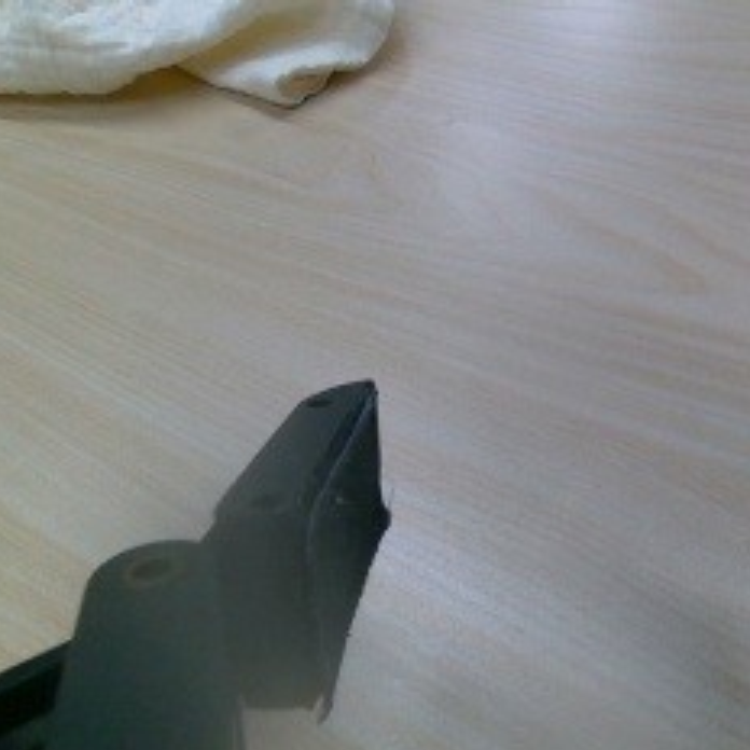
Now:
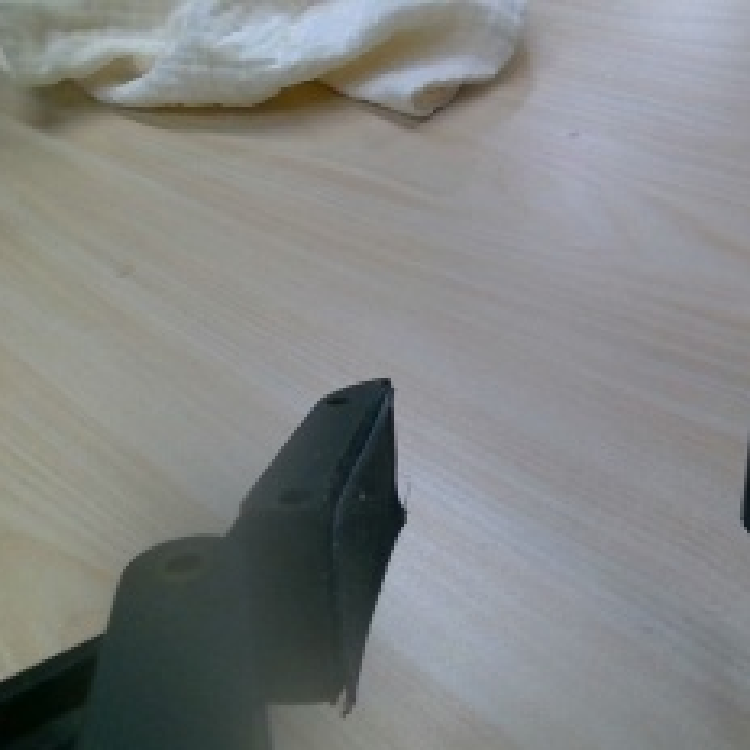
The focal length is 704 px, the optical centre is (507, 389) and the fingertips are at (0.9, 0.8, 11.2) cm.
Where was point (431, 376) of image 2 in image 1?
[295, 377]
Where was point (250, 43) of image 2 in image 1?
[97, 25]
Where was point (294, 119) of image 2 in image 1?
[151, 107]
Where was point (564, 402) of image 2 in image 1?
[434, 398]
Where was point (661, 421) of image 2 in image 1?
[533, 413]
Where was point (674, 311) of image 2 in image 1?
[546, 300]
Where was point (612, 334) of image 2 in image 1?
[485, 325]
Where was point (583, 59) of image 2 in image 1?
[458, 46]
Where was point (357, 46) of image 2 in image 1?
[217, 30]
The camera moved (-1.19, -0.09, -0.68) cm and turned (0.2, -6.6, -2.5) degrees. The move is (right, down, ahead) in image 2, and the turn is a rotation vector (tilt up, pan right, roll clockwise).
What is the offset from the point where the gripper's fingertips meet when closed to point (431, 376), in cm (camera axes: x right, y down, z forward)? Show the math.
Same point in image 1: (295, 377)
Lens distortion: small
Without the rotation = (295, 377) rotated by (-0.2, 6.6, 2.5) degrees = (381, 373)
Disparity in x = 381 - 431 = -50 px
Pixels from centre = 381 - 507 = -126 px
Depth = (focal length * move right - pixels from centre * move ahead) / disparity = (704 * (-1.19) - (-126) * (-0.68)) / (-50) = (-837.76 - 85.68) / (-50) = -923.44 / (-50) = 18.5 cm
Right of the camera = (x - centre x) * depth / focal length = (431 - 507) * 18.5 / 704 = -2.0 cm
Down from the camera = (y - centre y) * depth / focal length = (376 - 389) * 18.5 / 704 = -0.3 cm
Offset = (right, down, depth) - fingertips = (-2.0, -0.3, 18.5) - (0.9, 0.8, 11.2) = (-2.9, -1.1, 7.3) cm
Between the fingers? no
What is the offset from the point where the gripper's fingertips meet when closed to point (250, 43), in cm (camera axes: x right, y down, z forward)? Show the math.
Same point in image 1: (97, 25)
Lens distortion: small
Without the rotation = (97, 25) rotated by (-0.2, 6.6, 2.5) degrees = (215, 33)
Disparity in x = 215 - 250 = -35 px
Pixels from centre = 215 - 507 = -292 px
Depth = (focal length * move right - pixels from centre * move ahead) / disparity = (704 * (-1.19) - (-292) * (-0.68)) / (-35) = (-837.76 - 198.56) / (-35) = -1036.32 / (-35) = 29.6 cm
Right of the camera ~ -11.0 cm
Down from the camera ~ -14.7 cm
Offset = (right, down, depth) - fingertips = (-11.0, -14.7, 29.6) - (0.9, 0.8, 11.2) = (-11.9, -15.5, 18.4) cm
Between the fingers? no
